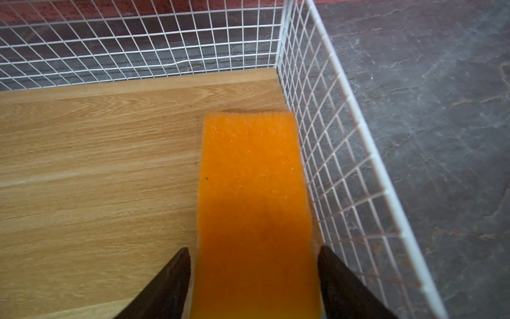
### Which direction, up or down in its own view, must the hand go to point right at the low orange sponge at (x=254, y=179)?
up

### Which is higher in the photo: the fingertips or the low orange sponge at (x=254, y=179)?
the low orange sponge at (x=254, y=179)

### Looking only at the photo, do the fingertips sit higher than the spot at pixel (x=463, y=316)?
yes

